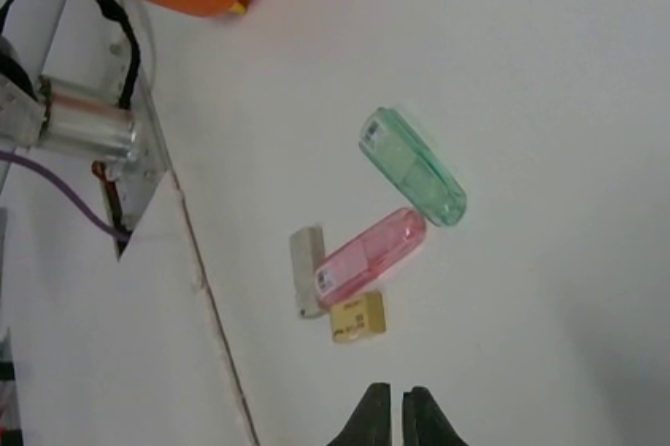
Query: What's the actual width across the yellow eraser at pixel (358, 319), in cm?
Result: 2.2 cm
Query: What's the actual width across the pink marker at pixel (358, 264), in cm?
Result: 2.6 cm
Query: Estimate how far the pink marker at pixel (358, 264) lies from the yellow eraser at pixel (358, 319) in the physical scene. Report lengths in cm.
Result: 3.1 cm
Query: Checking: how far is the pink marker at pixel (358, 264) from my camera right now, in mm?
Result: 343 mm
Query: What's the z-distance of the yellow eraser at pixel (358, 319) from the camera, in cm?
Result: 34.0 cm
